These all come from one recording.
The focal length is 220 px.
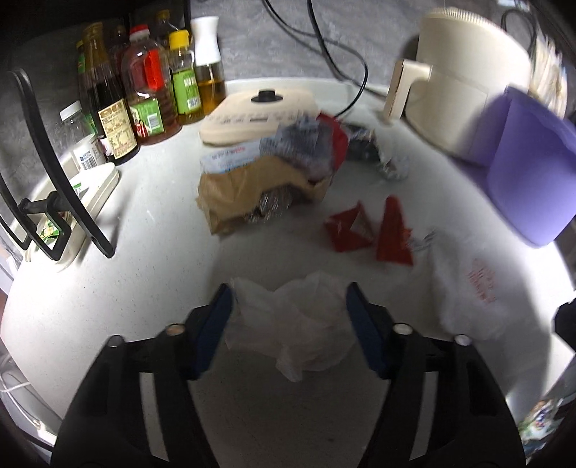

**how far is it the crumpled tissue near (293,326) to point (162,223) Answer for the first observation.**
15.3 cm

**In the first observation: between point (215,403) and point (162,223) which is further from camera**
Point (162,223)

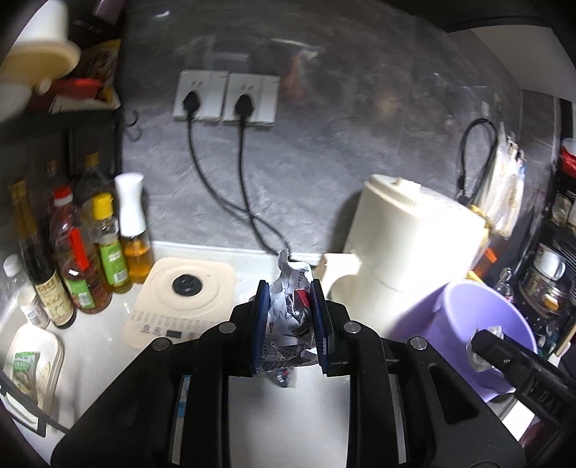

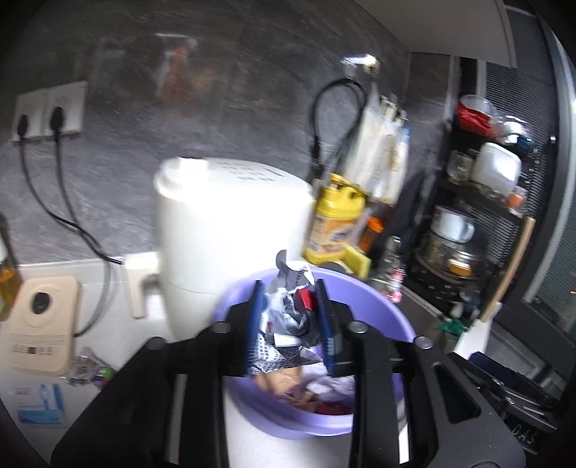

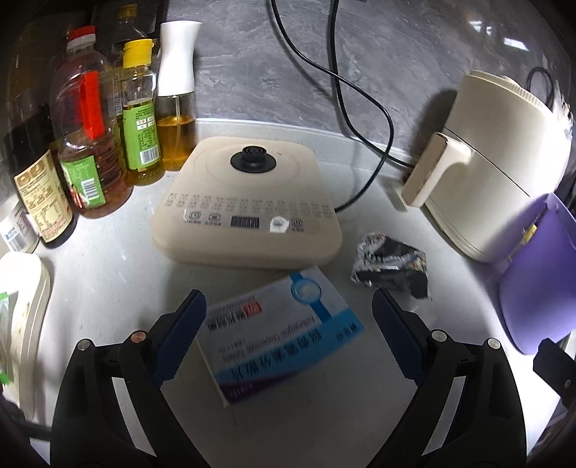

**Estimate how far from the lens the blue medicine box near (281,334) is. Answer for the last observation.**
12.7 cm

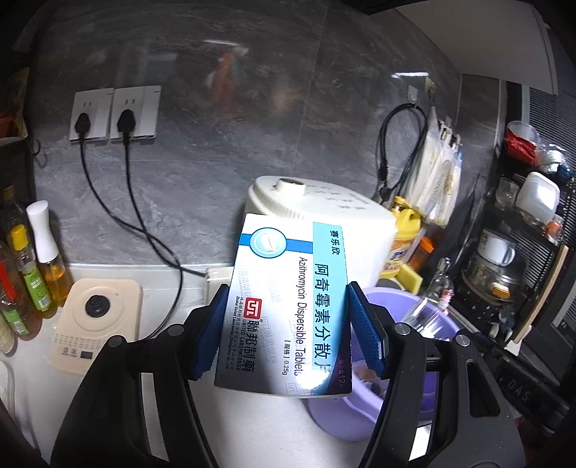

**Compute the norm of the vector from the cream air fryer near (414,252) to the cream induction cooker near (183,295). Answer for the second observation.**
35.8 cm

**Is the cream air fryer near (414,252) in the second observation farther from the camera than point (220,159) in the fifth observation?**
No

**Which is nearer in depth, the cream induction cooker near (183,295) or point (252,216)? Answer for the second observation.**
The cream induction cooker near (183,295)

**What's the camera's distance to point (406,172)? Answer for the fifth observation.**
53.8 cm

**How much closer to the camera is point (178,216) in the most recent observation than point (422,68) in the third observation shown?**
13.5 cm

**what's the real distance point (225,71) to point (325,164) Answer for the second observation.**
25.2 cm

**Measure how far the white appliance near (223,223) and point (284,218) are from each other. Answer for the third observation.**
7.1 cm

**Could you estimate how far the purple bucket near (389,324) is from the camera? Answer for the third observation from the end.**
22.0 cm

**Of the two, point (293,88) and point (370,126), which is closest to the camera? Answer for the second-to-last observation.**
Point (293,88)

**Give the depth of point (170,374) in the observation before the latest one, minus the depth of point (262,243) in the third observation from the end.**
-17.6 cm

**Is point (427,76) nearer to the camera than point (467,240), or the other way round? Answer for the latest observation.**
Point (427,76)

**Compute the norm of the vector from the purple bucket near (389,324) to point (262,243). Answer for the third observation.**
17.3 cm

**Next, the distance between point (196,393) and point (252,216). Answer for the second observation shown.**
39.1 cm

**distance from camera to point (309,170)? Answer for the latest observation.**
44.3 cm

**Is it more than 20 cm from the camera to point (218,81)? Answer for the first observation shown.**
Yes

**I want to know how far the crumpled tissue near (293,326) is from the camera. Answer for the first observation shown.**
11.9 cm

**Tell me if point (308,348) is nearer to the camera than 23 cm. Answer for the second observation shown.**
Yes

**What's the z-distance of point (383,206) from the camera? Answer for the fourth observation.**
30.0 cm

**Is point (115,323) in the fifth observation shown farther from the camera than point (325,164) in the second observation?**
No

